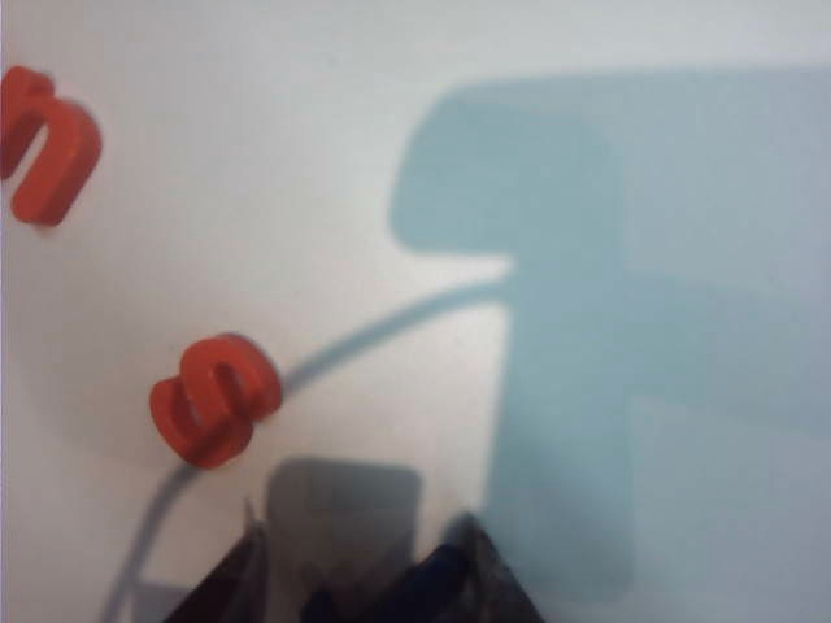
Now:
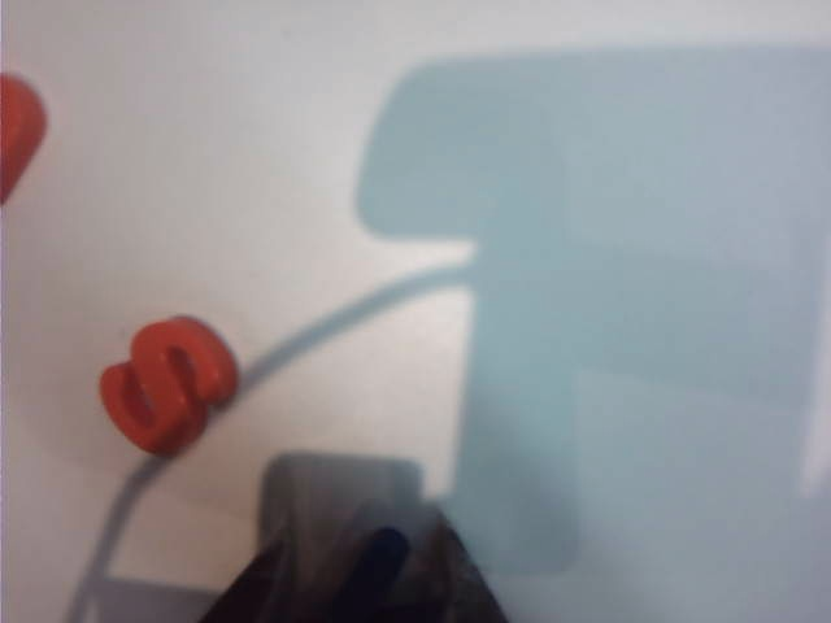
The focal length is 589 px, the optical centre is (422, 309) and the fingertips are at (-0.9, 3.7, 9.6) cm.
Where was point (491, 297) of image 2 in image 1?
[527, 315]
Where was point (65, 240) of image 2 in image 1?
[120, 257]
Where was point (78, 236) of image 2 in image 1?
[132, 253]
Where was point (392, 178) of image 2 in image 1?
[427, 197]
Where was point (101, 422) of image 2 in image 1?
[149, 433]
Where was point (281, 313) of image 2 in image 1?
[319, 326]
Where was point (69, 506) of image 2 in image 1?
[109, 511]
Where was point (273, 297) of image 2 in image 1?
[315, 315]
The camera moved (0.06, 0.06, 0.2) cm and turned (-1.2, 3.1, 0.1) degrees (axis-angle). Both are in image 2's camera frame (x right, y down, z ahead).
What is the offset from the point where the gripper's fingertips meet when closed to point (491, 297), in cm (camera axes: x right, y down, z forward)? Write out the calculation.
Match in image 1: (527, 315)
Lens distortion: small
With the camera's turn undone = (527, 315) rotated by (1.2, -3.1, -0.1) degrees = (494, 303)
Shift in y = 303 - 297 = 6 px, too small to triangulate
Depth by eye ≈ 9.7 cm
Right of the camera = (x - centre x) × depth / focal length = (491 - 422) × 9.7 / 589 = 1.1 cm
Down from the camera = (y - centre y) × depth / focal length = (297 - 309) × 9.7 / 589 = -0.2 cm
From the fingertips = (right, down, depth) - fingertips = (1.1, -0.2, 9.7) - (-0.9, 3.7, 9.6) = (2.0, -3.9, 0.1) cm
Between the fingers? no
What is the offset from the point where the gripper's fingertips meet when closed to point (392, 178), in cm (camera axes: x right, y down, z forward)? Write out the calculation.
Match in image 1: (427, 197)
Lens distortion: small
With the camera's turn undone = (427, 197) rotated by (1.2, -3.1, -0.1) degrees = (395, 184)
Shift in y = 184 - 178 = 6 px, too small to triangulate
Depth by eye ≈ 9.7 cm
Right of the camera = (x - centre x) × depth / focal length = (392 - 422) × 9.7 / 589 = -0.5 cm
Down from the camera = (y - centre y) × depth / focal length = (178 - 309) × 9.7 / 589 = -2.2 cm
From the fingertips = (right, down, depth) - fingertips = (-0.5, -2.2, 9.7) - (-0.9, 3.7, 9.6) = (0.4, -5.9, 0.1) cm
Between the fingers? no
